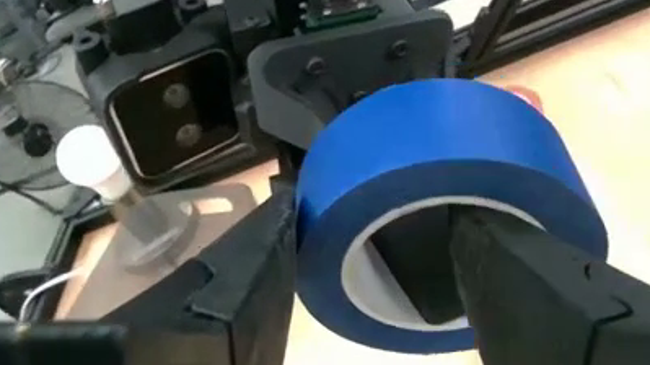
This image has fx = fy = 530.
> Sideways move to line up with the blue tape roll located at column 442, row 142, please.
1.1 cm to the right
